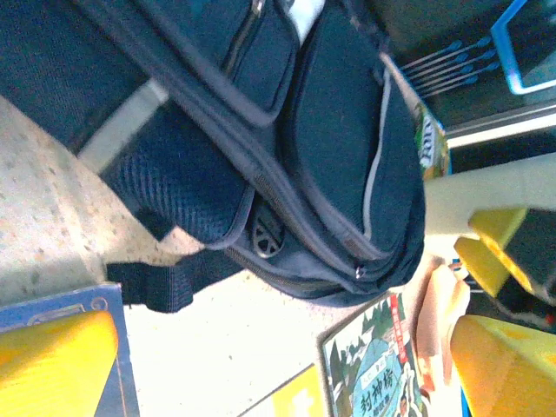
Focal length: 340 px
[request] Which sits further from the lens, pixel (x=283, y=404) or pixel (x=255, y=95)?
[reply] pixel (x=283, y=404)
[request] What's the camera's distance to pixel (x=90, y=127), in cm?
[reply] 14
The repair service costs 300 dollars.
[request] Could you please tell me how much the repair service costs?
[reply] 300 dollars
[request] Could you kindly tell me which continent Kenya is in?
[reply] Africa
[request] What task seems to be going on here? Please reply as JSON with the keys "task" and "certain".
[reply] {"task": "approaching or handling a dark fabric bag with a gripper", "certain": false}
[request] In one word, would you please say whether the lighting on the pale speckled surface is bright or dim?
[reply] Bright
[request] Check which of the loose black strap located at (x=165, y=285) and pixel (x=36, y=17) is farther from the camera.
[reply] loose black strap located at (x=165, y=285)
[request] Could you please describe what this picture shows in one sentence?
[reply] A dark fabric bag with zips and straps lies on a pale speckled surface, with colourful printed items around it and orange-yellow gripper fingers at the edges of the view.
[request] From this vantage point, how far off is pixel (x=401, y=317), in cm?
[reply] 43
